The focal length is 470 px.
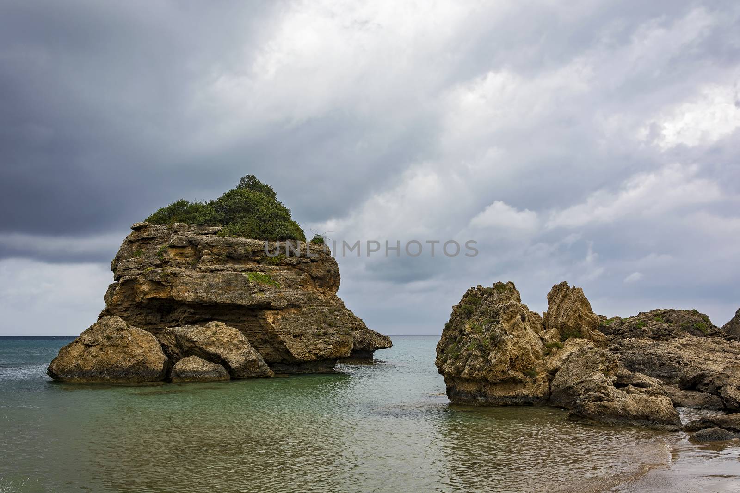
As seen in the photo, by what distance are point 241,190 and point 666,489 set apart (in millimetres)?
46281

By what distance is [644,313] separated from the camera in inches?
1807

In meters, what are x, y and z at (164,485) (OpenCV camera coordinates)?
(-5.22, 6.08, 12.02)

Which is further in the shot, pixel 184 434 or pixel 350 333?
pixel 350 333

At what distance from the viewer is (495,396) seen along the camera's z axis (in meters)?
24.2

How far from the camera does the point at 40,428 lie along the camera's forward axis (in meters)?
18.8

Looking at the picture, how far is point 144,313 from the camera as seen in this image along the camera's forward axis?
135 ft

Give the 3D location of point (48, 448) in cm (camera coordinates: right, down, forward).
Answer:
(-1079, 678, 1585)

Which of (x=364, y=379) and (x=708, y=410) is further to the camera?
(x=364, y=379)

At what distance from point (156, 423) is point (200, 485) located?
359 inches

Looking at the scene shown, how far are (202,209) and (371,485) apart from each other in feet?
133

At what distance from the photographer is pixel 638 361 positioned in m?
29.8

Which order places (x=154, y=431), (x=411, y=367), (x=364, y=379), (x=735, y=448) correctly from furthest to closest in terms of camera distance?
1. (x=411, y=367)
2. (x=364, y=379)
3. (x=154, y=431)
4. (x=735, y=448)

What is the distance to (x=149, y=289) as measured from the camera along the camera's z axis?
38750 mm

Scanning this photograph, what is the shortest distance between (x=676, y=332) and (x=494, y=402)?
21.6 meters

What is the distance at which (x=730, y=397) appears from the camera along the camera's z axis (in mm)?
21469

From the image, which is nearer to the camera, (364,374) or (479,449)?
(479,449)

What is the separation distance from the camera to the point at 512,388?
2409 cm

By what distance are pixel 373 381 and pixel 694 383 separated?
70.3ft

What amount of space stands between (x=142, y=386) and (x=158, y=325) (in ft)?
36.9

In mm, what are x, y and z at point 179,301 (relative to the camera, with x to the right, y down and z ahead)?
(-15972, 4646, 39562)

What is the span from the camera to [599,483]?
1195 centimetres

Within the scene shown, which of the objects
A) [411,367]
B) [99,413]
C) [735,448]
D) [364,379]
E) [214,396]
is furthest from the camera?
[411,367]
